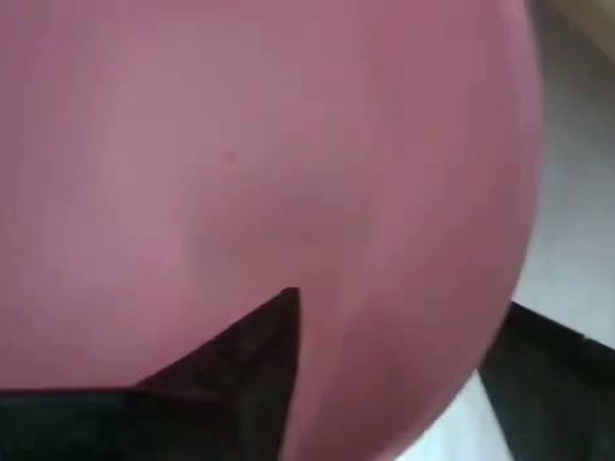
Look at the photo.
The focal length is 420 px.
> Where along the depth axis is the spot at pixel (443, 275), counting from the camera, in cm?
8.7 cm
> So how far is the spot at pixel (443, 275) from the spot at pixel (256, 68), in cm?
8.5 cm
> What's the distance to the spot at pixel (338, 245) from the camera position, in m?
0.125 m
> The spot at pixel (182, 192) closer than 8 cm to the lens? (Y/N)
N
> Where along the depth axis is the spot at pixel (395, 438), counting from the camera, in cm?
7.9 cm
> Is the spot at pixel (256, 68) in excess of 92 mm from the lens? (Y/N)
Y
